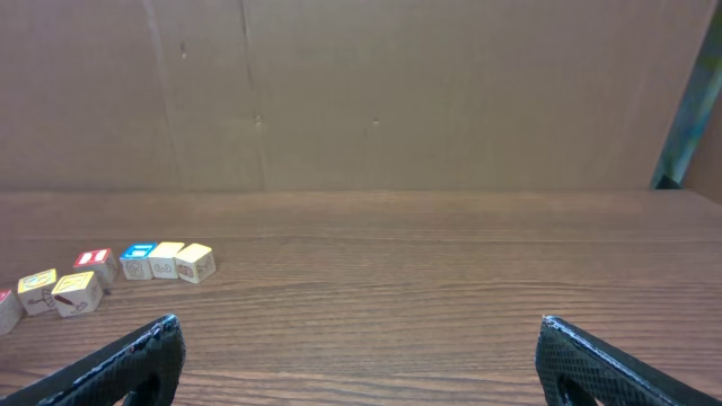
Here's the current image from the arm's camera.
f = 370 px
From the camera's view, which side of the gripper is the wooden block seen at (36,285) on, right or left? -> left
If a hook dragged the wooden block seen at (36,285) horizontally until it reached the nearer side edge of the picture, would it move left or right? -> left
